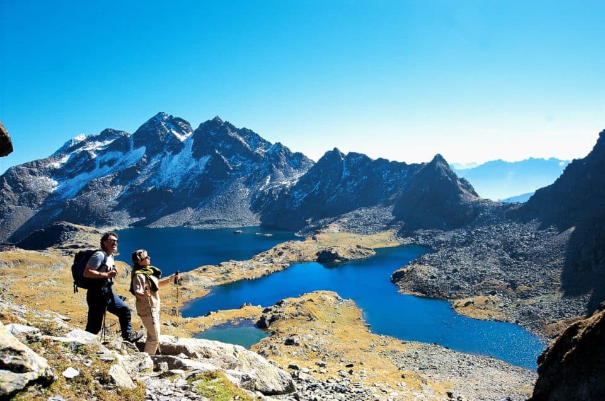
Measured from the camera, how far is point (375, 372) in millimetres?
44969

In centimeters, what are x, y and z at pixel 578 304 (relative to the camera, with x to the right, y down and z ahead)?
(5860, 2212, 7169)

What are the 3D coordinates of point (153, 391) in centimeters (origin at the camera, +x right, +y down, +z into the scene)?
(-463, 594, 1050)

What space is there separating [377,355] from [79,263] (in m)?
51.7

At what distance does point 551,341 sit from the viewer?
199 ft

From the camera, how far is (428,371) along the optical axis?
4912cm

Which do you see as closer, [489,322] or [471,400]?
[471,400]

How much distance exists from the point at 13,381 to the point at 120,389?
3.48 m

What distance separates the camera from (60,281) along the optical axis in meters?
72.4

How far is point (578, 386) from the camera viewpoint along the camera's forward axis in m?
20.9

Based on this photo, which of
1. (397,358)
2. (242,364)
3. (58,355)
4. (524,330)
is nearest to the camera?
(58,355)

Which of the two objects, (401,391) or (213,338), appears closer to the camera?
(401,391)

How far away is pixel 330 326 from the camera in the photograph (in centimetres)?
6850

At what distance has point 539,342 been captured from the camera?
62.3 metres

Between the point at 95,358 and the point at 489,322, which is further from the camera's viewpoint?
the point at 489,322

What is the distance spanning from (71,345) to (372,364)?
4670 cm

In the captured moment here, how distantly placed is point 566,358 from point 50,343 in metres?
28.1

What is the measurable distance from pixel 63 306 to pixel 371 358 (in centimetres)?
4833

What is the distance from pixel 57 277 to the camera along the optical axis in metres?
75.5

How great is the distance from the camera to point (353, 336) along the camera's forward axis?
64.5 meters

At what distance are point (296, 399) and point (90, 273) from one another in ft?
37.7

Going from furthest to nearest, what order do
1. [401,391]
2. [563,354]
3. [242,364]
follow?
[401,391]
[563,354]
[242,364]

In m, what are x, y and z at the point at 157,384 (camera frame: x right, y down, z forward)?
(-4.72, 6.01, 11.03)
